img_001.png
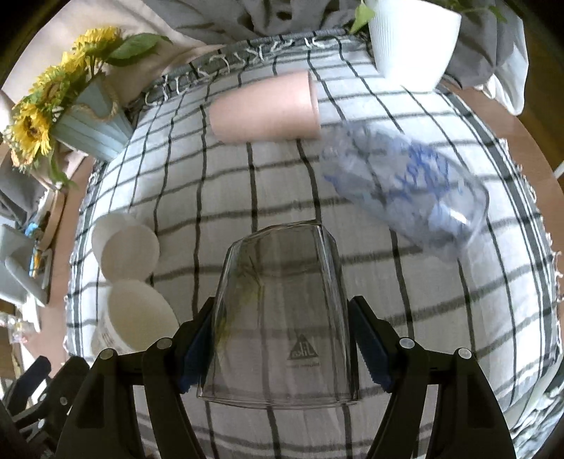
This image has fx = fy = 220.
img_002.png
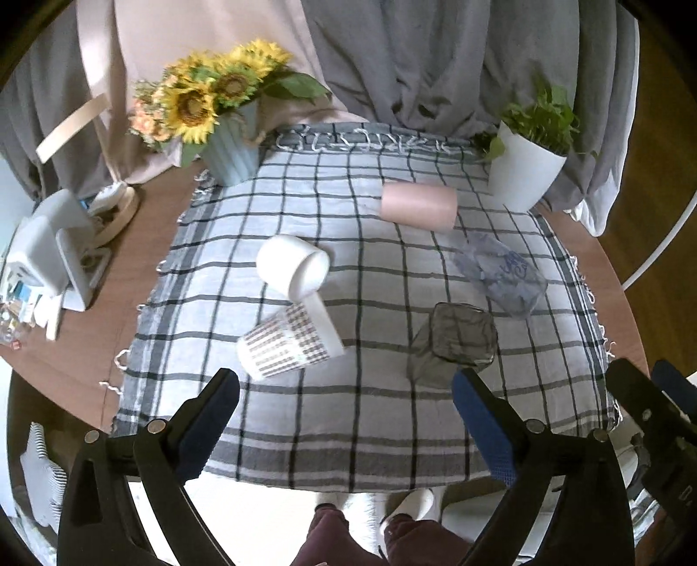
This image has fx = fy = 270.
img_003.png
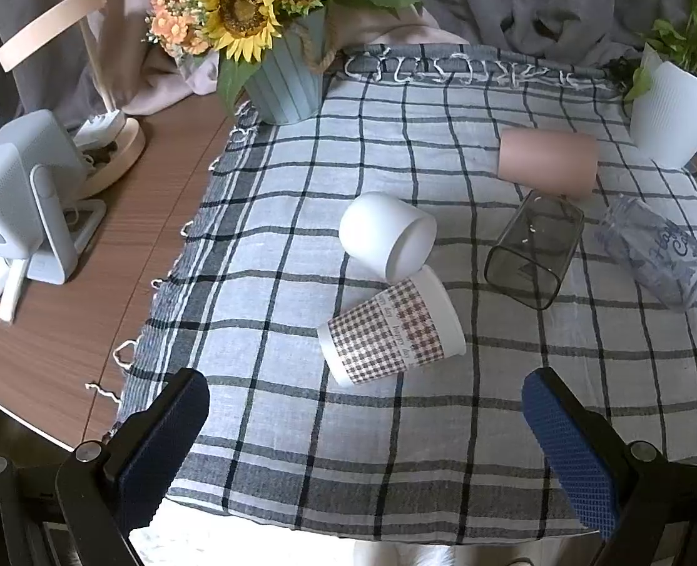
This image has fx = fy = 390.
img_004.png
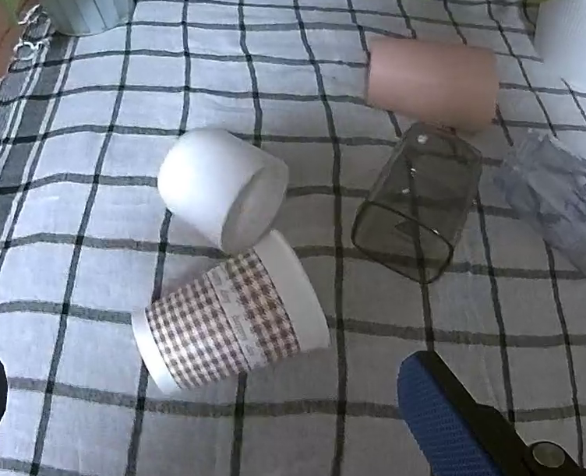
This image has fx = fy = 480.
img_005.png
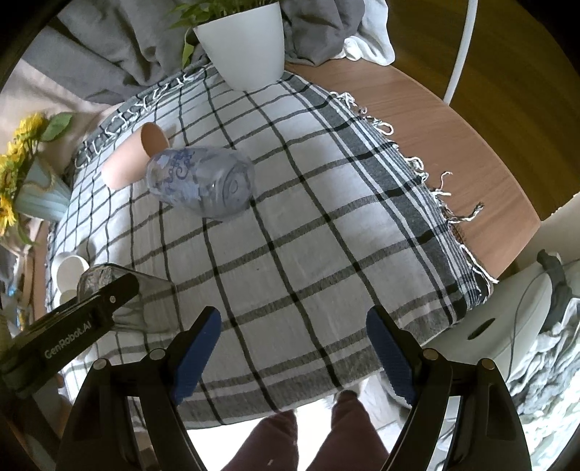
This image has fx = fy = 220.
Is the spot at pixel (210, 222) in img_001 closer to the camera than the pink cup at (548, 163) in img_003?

yes

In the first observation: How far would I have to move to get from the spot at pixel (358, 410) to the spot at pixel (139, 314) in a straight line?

roughly 18.7 centimetres

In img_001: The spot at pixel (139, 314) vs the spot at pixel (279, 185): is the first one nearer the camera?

yes

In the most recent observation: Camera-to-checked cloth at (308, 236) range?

roughly 20.7 centimetres

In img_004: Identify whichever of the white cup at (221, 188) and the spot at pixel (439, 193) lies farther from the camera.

the spot at pixel (439, 193)

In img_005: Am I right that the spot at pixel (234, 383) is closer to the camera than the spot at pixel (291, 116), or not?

yes

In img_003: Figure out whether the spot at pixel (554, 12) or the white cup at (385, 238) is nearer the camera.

the white cup at (385, 238)

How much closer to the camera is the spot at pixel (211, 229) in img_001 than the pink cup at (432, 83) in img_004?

16.0 centimetres

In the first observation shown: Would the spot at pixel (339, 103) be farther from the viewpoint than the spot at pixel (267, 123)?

yes

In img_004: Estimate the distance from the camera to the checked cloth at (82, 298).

roughly 29.2 centimetres

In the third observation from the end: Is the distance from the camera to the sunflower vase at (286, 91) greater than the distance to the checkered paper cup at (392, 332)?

yes

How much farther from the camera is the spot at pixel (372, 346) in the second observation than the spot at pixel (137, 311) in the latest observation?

14.4 centimetres

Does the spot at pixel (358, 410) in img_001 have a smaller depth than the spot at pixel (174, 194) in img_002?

yes

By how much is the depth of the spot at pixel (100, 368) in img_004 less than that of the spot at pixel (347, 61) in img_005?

5.3 centimetres

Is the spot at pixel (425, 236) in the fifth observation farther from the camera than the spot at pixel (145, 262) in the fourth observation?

no

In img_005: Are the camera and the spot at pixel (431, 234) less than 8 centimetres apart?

no

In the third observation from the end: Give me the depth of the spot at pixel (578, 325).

roughly 29.6 centimetres

